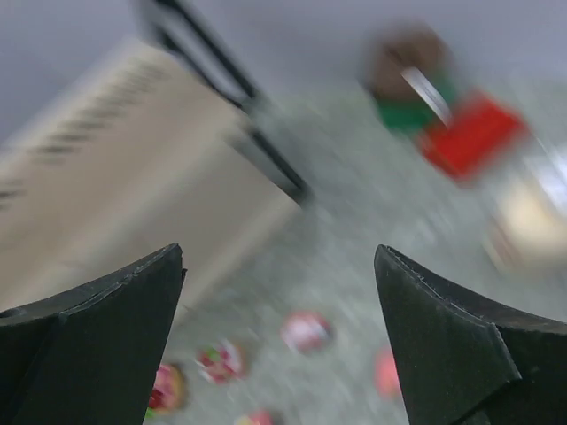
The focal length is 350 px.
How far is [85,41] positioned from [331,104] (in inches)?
19.67

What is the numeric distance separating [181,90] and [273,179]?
0.231 metres

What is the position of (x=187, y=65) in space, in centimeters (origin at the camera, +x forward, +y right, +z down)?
(48.5, -14.4, -20.3)

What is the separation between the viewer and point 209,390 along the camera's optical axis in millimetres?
475

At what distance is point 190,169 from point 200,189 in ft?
0.798

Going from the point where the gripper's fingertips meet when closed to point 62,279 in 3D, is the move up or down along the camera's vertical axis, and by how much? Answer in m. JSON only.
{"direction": "down", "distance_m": 0.049}

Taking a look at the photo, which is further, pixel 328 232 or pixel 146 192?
pixel 328 232

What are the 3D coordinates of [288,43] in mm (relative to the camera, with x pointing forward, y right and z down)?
(587, -3, -284)

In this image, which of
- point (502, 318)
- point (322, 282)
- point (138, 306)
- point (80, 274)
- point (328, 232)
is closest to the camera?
point (502, 318)

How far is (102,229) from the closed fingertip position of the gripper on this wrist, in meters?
0.270

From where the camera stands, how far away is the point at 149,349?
115 millimetres

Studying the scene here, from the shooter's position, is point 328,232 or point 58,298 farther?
point 328,232

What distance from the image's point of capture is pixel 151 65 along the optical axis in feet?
1.513

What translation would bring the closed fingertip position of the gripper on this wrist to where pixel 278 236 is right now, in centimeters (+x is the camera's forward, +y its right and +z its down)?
(40.3, -1.3, 2.2)

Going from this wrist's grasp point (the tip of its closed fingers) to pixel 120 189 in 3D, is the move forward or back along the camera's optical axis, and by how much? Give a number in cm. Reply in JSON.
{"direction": "forward", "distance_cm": 21.9}

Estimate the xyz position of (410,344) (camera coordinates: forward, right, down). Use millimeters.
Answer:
(106, 37, 41)

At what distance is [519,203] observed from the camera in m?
0.353

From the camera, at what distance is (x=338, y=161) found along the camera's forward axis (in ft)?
1.914

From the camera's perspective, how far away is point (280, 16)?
54.3 centimetres

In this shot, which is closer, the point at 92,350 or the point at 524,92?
the point at 92,350

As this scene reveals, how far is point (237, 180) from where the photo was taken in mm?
594

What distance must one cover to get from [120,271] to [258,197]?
0.458m

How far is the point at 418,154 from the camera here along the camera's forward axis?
0.546m

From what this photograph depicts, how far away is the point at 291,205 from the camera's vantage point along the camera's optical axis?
0.543m

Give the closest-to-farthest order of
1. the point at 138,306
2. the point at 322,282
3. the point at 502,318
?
the point at 502,318 → the point at 138,306 → the point at 322,282

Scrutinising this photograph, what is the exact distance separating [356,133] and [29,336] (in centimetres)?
58.1

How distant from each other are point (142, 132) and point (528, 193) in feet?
1.393
